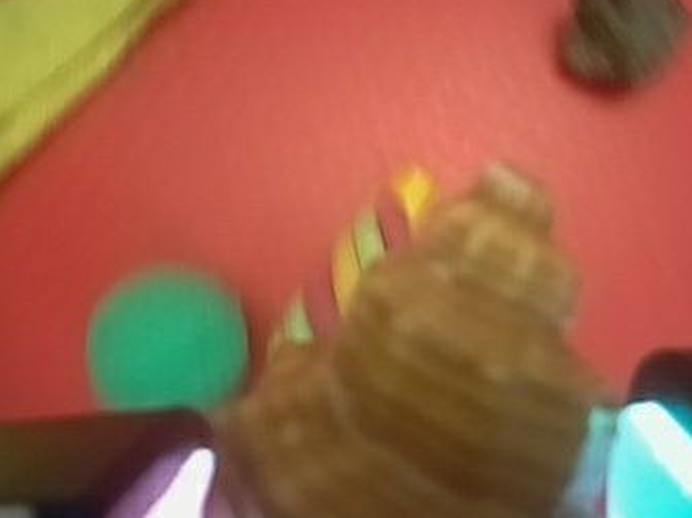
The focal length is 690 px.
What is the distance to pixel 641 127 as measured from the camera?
19.7 centimetres

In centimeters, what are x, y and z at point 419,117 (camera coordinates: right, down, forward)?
(2.2, -4.2, 20.3)

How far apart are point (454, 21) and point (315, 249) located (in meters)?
0.081

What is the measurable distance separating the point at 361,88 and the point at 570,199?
7.2 centimetres

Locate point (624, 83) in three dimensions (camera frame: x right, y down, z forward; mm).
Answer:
(85, -53, 198)

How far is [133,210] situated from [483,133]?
108 mm

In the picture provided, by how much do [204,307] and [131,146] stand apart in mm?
61

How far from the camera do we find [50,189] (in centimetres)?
21.4

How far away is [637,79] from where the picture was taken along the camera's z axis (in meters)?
0.178

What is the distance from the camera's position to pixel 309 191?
0.677ft

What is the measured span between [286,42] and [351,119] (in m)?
0.031

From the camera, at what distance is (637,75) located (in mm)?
177

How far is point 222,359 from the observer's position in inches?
7.26

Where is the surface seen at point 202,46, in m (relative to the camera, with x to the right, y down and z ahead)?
(-0.045, -0.065, 0.209)

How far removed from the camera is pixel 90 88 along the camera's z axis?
0.691 ft

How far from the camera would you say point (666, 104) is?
7.74 inches

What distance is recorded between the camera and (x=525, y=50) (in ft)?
0.657

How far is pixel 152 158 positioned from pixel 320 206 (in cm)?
5.3
